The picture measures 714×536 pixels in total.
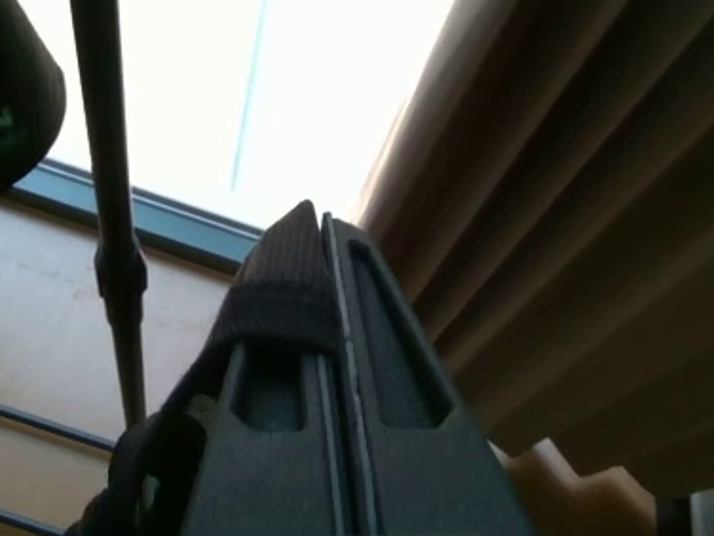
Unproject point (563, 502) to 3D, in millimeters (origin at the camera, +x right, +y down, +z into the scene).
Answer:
(406, 470, 1296)

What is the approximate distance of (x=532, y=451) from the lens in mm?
1336

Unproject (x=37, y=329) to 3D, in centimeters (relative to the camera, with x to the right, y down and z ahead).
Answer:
(-62.1, 12.1, 112.0)

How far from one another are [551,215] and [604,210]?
0.229 feet

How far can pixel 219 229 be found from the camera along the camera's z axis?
4.334 feet

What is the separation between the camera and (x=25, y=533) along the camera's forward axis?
0.951 metres

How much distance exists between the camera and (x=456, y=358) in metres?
1.100

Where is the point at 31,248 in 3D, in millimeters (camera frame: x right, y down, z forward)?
(-679, -41, 1201)

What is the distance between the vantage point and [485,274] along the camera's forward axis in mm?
928

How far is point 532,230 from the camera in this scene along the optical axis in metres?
0.855

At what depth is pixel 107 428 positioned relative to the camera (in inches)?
42.29

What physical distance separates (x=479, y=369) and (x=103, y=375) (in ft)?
2.331

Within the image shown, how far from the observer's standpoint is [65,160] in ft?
4.167

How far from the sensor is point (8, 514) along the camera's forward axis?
3.103 feet

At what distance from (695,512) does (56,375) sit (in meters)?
1.179

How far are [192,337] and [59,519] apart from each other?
1.337 ft
